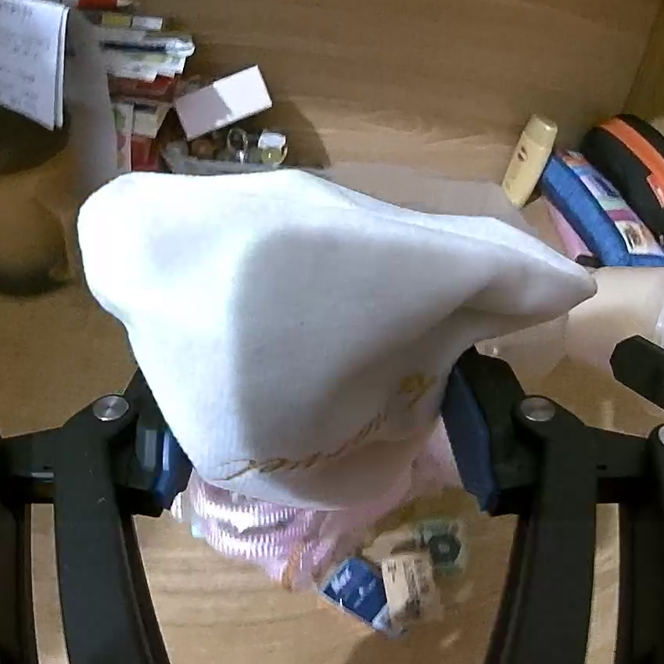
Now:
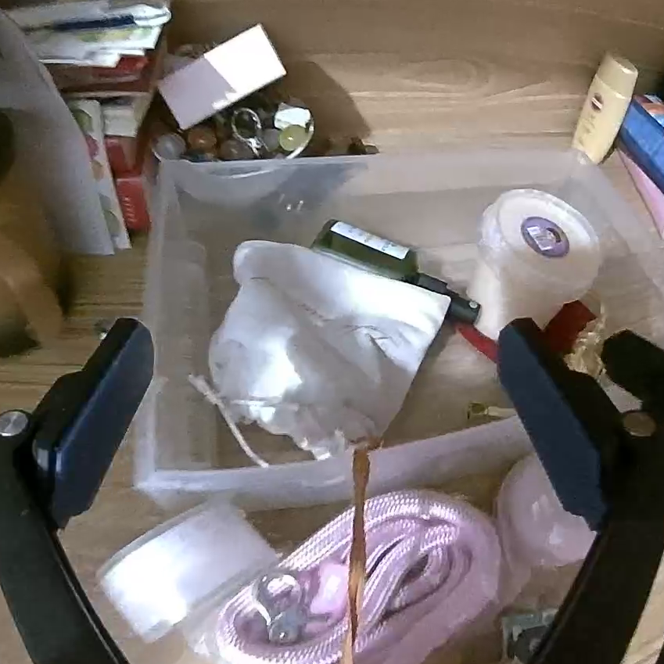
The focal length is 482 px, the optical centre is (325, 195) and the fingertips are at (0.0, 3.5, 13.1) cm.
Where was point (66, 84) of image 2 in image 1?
[113, 89]
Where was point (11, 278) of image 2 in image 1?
[67, 215]
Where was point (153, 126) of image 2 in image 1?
[165, 133]
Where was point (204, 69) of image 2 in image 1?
[210, 94]
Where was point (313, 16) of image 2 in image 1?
[296, 64]
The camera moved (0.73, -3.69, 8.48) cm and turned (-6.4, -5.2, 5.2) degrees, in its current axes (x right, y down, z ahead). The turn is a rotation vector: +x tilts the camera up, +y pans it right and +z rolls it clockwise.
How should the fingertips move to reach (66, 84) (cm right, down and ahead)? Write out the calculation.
In image 1: (113, 89)
Lens distortion: too large to triangulate
Depth ≈ 21.3 cm
Right of the camera ≈ -13.1 cm
Down from the camera ≈ -5.6 cm
Offset = (right, down, depth) − fingertips = (-13.1, -5.6, 21.3) − (0.0, 3.5, 13.1) = (-13.1, -9.1, 8.2) cm
Is that point where the fingertips would close? no
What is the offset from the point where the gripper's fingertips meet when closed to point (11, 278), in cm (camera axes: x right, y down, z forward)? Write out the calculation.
In image 1: (67, 215)
Lens distortion: too large to triangulate
Depth ≈ 16.1 cm
Right of the camera ≈ -12.6 cm
Down from the camera ≈ 3.3 cm
Offset = (right, down, depth) − fingertips = (-12.6, 3.3, 16.1) − (0.0, 3.5, 13.1) = (-12.6, -0.2, 3.0) cm
Is that point where the fingertips would close? no
